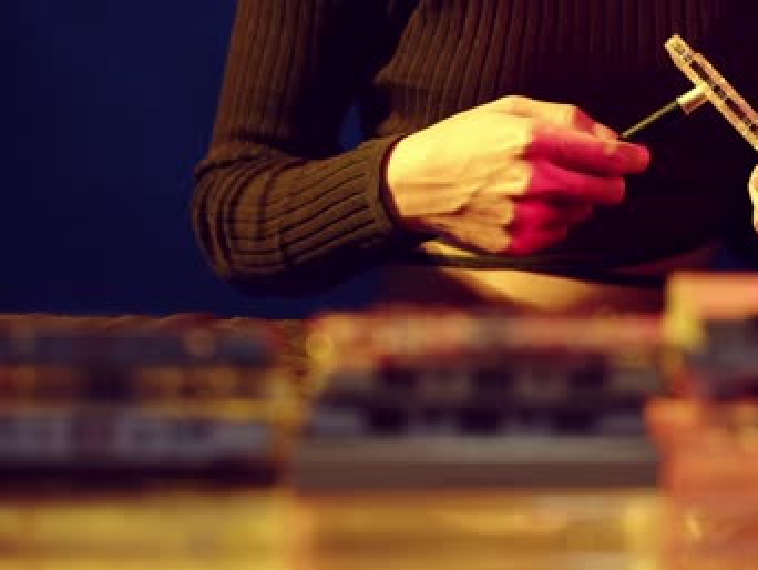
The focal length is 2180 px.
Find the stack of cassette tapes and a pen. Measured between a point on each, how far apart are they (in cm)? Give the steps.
Stack of cassette tapes: at (477, 400), depth ~ 75.5 cm
Pen: at (668, 114), depth ~ 106.7 cm
Gap in the image plane ~ 15.2 cm
Depth gap = 106.7 - 75.5 = 31.2 cm
Straight-line distance = sqrt(gap in the image plane**2 + depth gap**2) = sqrt(15.2**2 + 31.2**2) = 34.7 cm
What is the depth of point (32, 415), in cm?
76.2
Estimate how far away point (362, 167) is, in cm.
123.8
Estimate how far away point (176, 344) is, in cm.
76.3
